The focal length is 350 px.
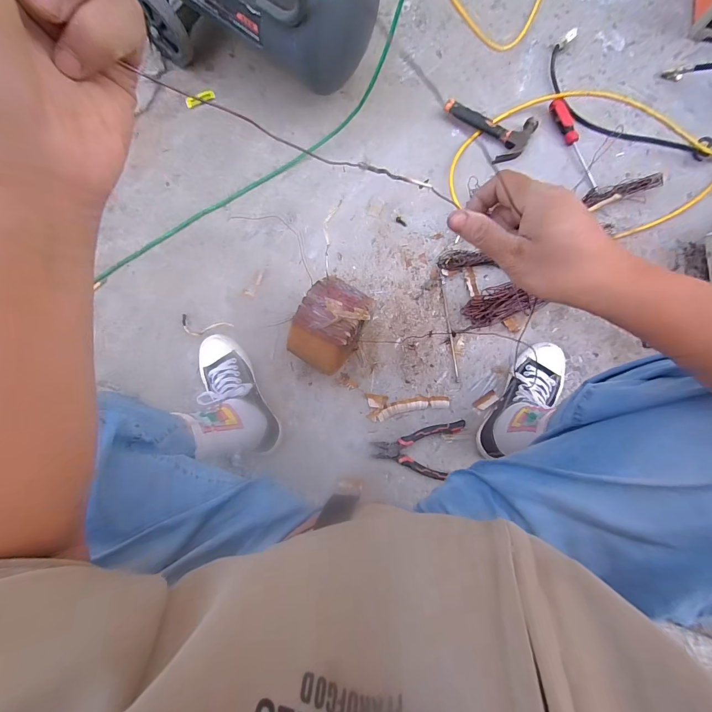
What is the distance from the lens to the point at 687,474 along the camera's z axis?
0.257 metres

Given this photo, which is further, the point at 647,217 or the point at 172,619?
the point at 647,217

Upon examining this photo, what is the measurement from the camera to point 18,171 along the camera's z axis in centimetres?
12.5

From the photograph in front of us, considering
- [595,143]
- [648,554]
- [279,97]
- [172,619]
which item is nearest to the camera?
[172,619]

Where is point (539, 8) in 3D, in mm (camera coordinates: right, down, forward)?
(433, -821, 839)

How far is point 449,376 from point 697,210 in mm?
674

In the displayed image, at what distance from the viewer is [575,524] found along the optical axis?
1.046ft

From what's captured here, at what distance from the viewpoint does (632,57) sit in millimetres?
821

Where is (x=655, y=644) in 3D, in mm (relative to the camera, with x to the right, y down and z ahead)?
(120, 115, 142)

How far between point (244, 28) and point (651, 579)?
38.37 inches

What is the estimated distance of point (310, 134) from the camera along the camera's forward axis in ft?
2.679

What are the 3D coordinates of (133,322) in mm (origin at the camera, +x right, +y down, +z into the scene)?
(-466, -70, 744)

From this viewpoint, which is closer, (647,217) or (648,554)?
(648,554)

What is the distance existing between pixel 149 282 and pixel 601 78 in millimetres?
1119

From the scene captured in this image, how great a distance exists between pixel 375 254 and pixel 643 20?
845mm

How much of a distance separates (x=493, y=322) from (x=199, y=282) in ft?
2.011

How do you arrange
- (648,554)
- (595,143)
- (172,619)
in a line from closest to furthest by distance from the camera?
(172,619) < (648,554) < (595,143)

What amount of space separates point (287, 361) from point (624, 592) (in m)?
0.595

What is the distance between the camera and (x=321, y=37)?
2.045ft

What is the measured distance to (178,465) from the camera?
40.2 cm

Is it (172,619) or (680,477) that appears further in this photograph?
(680,477)

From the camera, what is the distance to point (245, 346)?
729mm

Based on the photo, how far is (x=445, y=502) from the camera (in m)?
0.435
